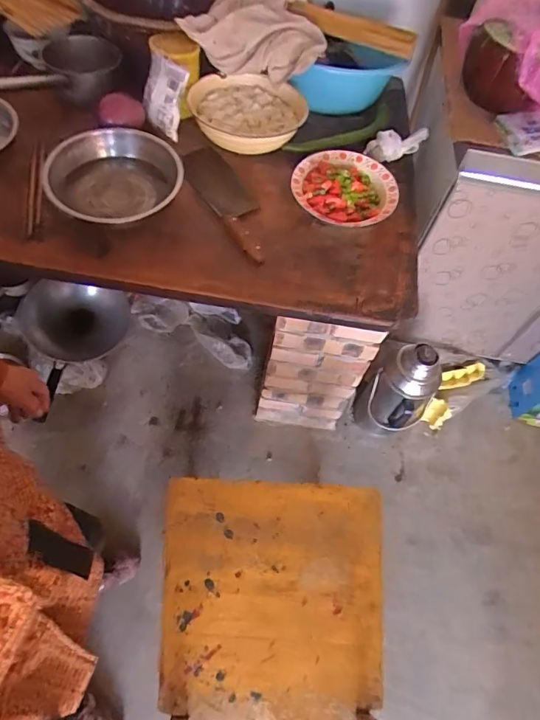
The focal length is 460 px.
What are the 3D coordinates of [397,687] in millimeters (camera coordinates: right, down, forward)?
(290, 747, 1060)

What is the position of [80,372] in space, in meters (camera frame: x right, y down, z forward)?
(-0.531, 0.036, 1.305)

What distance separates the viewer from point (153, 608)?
1.099m

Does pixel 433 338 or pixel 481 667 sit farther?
pixel 433 338

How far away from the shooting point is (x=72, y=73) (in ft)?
2.937

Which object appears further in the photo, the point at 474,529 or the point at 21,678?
the point at 474,529

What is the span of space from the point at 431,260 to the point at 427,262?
0.48 inches

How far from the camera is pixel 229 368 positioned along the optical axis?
4.690ft

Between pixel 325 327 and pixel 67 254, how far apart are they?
0.507 metres

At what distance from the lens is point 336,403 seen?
4.052ft

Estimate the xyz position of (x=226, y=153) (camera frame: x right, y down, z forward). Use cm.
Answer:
(-9.0, -42.4, 95.4)

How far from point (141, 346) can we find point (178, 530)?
32.51 inches

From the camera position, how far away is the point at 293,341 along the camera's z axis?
3.375ft

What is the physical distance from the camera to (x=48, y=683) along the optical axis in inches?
18.35

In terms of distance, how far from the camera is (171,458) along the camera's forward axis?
4.195 feet

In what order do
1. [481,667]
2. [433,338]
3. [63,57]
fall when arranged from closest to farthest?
[63,57] → [481,667] → [433,338]

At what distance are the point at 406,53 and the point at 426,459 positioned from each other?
1.035 meters

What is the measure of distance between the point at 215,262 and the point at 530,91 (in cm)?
65.2

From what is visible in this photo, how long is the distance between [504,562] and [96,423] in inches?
45.98

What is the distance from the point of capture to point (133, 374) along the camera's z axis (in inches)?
54.08

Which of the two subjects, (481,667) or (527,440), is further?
(527,440)

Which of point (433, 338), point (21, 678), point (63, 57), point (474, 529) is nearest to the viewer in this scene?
point (21, 678)

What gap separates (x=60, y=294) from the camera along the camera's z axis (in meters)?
1.388
